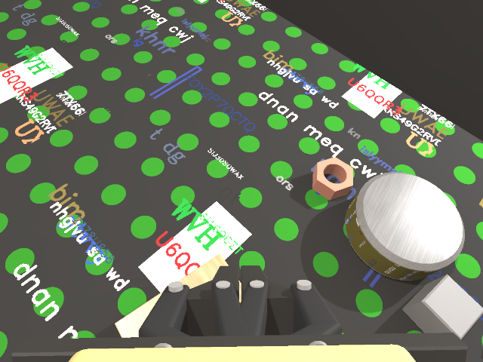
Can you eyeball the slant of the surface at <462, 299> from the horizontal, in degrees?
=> 0
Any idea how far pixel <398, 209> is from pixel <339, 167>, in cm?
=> 6
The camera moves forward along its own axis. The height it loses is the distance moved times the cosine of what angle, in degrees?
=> 31
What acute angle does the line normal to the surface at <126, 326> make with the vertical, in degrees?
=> 0
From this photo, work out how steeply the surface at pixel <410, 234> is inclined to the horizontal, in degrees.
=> 0
